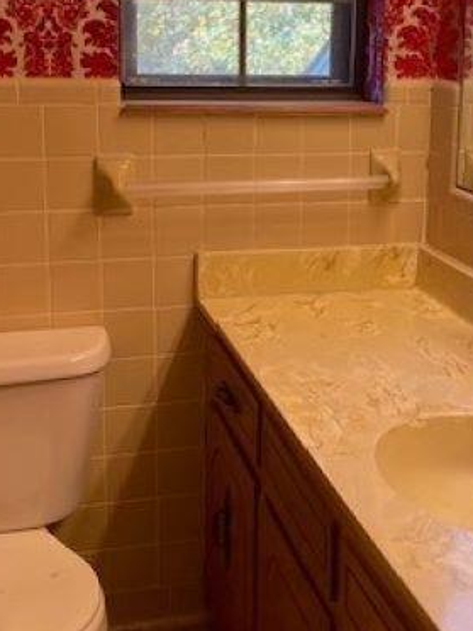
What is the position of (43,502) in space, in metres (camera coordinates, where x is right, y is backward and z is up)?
(-0.41, -2.33, -0.40)

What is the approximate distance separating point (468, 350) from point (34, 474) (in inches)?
37.3

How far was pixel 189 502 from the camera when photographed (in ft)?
8.68

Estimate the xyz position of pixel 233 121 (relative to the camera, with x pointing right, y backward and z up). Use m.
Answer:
(-0.01, -2.40, 0.44)

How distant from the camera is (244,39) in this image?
2.49 metres

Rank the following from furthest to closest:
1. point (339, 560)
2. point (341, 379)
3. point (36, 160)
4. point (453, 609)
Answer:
point (36, 160) > point (341, 379) > point (339, 560) > point (453, 609)

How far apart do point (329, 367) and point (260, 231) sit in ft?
1.88

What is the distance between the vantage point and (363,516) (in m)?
1.42

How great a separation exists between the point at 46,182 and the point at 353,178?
2.34 feet

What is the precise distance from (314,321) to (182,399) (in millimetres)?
432

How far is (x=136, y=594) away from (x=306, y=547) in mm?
1080

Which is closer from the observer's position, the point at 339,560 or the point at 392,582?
the point at 392,582

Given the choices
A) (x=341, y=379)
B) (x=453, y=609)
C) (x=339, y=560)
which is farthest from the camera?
(x=341, y=379)

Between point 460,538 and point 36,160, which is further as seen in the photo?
point 36,160

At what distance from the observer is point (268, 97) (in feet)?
8.26

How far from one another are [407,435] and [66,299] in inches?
38.9

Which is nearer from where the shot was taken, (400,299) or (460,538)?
(460,538)

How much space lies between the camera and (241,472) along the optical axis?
85.1 inches

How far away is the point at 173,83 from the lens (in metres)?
2.48

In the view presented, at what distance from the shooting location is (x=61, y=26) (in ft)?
7.43

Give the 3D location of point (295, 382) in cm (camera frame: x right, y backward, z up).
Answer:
(11, -192, -12)

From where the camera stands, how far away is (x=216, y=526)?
96.8 inches

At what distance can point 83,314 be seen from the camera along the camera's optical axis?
2452 mm
